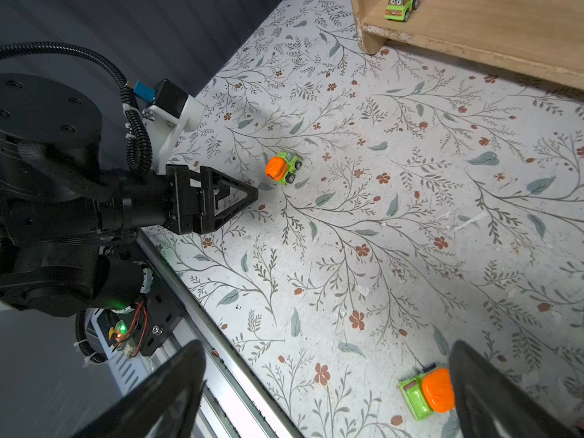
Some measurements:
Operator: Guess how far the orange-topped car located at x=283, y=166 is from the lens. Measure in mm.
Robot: 345 millimetres
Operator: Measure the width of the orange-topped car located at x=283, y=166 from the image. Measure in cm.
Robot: 4.0 centimetres
